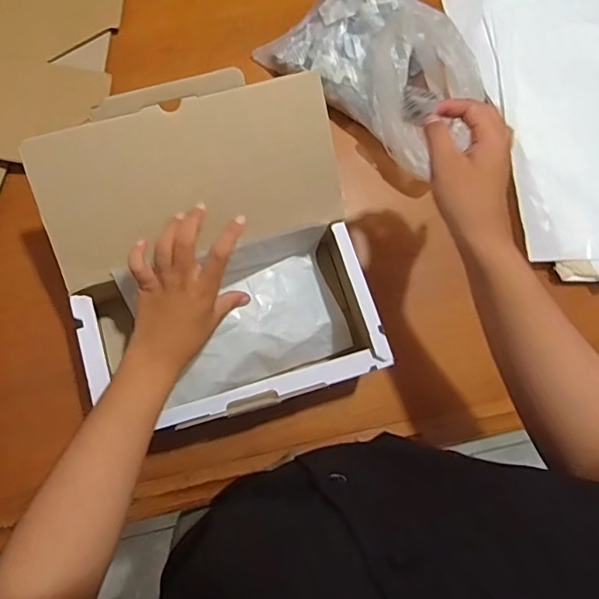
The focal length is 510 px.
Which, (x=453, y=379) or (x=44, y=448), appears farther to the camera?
(x=453, y=379)

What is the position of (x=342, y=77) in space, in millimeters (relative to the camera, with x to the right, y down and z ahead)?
(49, -266, 588)

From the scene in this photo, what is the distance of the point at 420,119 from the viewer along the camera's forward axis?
43.3 centimetres

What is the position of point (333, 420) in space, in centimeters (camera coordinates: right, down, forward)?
(3.2, 12.9, 58.2)

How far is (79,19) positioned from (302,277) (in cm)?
43.4

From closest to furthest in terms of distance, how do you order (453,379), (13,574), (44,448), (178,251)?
(13,574) → (178,251) → (44,448) → (453,379)

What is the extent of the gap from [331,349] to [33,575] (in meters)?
0.338

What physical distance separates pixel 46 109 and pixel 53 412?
355mm

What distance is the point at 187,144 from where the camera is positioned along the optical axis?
44.2 centimetres

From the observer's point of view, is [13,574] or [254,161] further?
[254,161]

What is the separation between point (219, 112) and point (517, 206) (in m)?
0.383

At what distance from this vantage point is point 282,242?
507 millimetres

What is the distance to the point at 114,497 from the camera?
371mm

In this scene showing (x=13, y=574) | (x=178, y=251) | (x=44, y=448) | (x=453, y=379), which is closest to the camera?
(x=13, y=574)

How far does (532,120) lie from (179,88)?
0.446 metres

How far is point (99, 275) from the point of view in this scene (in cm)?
46.0

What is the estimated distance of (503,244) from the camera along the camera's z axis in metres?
0.407

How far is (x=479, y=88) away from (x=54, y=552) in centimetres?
62.0

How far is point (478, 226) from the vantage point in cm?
40.9

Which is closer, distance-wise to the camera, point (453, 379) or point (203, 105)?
point (203, 105)

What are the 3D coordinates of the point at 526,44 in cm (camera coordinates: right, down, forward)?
(28.6, -32.9, 65.8)

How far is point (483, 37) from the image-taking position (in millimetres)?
653

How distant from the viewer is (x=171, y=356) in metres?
0.438
